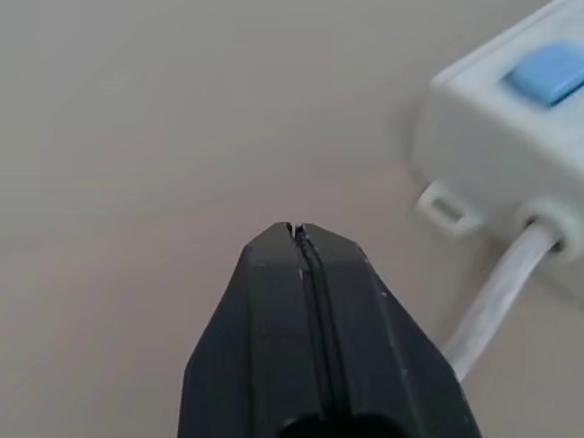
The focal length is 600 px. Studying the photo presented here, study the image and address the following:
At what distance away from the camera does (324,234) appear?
0.093 m

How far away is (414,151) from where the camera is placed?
156 mm

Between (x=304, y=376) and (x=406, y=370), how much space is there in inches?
0.44

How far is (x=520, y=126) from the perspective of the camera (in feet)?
0.419

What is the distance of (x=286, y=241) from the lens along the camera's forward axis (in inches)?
3.46

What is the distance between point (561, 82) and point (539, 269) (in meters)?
0.042

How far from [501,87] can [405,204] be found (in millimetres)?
39

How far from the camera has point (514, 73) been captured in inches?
5.30

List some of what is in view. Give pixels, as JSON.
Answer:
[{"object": "cord", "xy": [493, 307]}]

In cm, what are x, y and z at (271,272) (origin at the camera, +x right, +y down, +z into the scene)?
(-0.3, 0.7, 7.4)

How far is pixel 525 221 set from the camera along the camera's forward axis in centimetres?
13.4

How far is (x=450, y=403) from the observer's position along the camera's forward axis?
0.212ft

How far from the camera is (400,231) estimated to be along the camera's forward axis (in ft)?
0.510

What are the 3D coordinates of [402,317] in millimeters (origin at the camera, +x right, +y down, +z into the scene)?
(13, 12, 73)
